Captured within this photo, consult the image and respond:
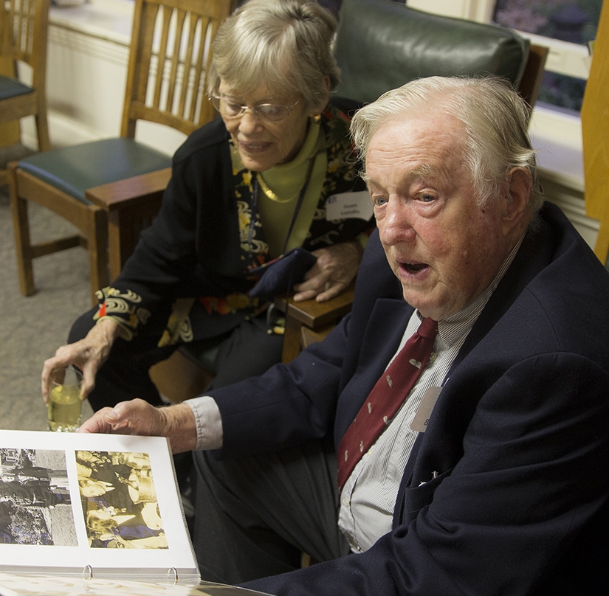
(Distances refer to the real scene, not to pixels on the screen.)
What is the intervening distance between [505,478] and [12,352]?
6.90 ft

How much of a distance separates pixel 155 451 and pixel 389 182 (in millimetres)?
531

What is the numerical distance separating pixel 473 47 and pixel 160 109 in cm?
135

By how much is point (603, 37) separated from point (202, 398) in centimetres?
112

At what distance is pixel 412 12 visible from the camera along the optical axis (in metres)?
2.01

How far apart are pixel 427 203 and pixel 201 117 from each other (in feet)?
5.79

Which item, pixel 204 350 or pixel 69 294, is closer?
pixel 204 350

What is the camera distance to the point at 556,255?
1.03 m

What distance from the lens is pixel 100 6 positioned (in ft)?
12.7

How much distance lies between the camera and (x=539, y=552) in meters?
0.90

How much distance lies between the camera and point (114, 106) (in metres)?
3.67

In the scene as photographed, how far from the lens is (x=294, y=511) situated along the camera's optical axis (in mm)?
1395

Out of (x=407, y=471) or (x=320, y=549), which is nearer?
(x=407, y=471)

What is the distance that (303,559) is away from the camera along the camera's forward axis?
5.02 feet

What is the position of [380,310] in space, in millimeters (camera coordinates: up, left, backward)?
(-23, -133, -1285)

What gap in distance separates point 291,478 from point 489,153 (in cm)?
75

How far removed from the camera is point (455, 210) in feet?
3.30

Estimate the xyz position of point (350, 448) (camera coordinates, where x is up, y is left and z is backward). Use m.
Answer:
(-0.27, -0.08, -1.29)

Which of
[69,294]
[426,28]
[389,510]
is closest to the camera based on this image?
[389,510]

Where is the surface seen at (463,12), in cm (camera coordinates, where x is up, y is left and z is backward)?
(98, -55, -252)

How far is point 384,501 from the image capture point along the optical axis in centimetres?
120

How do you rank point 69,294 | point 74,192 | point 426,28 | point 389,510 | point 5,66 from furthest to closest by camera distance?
1. point 5,66
2. point 69,294
3. point 74,192
4. point 426,28
5. point 389,510

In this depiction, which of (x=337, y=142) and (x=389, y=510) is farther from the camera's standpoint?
(x=337, y=142)
